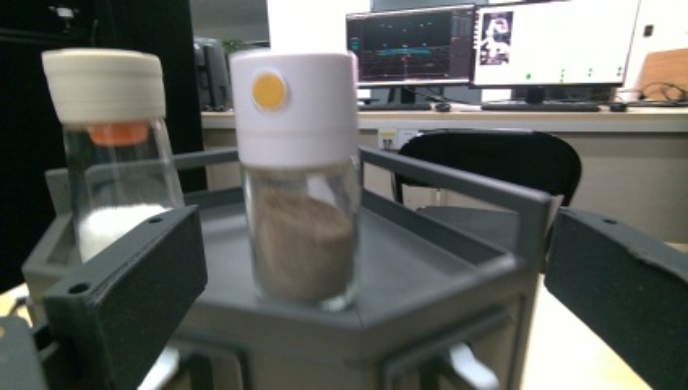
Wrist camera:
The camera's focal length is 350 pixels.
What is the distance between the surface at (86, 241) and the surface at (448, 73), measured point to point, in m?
1.70 meters
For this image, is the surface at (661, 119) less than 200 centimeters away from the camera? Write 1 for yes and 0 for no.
1
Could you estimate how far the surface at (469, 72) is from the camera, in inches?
64 inches
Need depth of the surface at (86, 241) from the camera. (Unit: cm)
22 centimeters
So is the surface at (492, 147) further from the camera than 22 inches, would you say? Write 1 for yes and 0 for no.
1
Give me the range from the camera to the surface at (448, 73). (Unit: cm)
166 centimeters
